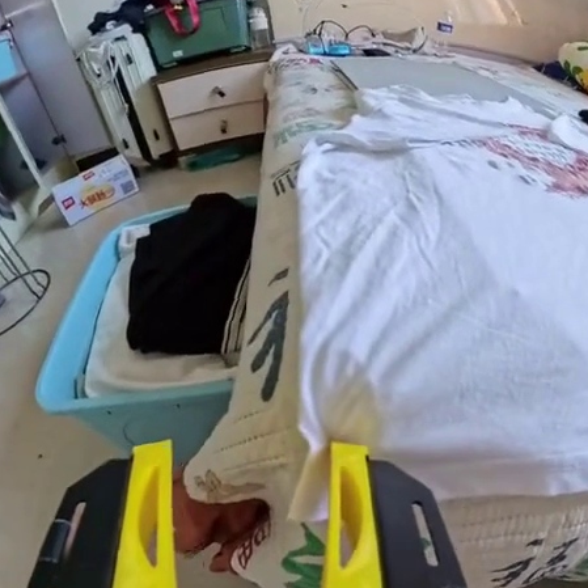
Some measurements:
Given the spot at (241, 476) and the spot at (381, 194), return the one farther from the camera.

It's the spot at (381, 194).

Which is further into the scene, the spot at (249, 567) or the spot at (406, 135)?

The spot at (406, 135) is the more distant one.

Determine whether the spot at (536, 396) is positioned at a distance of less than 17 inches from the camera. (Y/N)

Y

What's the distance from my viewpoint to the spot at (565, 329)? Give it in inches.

The spot at (565, 329) sits about 7.9 inches away.

